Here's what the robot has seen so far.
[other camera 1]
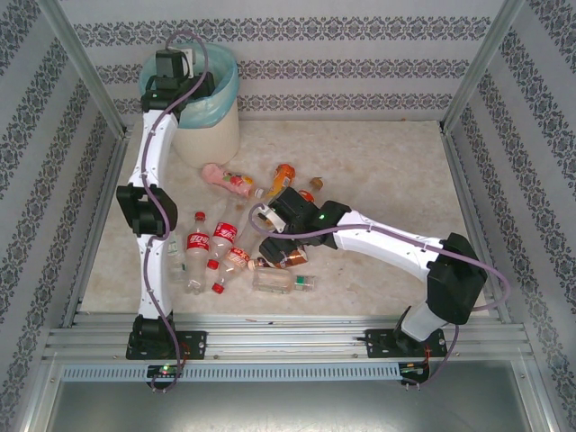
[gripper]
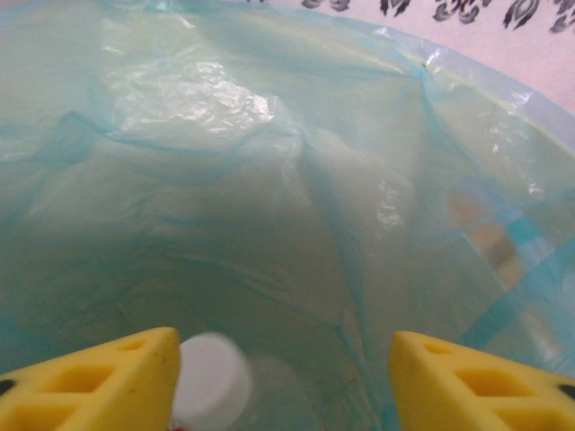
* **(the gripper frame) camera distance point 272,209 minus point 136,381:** 0.115 m.
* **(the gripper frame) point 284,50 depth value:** 0.153 m.
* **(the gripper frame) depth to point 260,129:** 0.177 m.
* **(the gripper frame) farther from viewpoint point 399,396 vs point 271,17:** Point 271,17.
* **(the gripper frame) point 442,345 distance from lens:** 0.081 m.
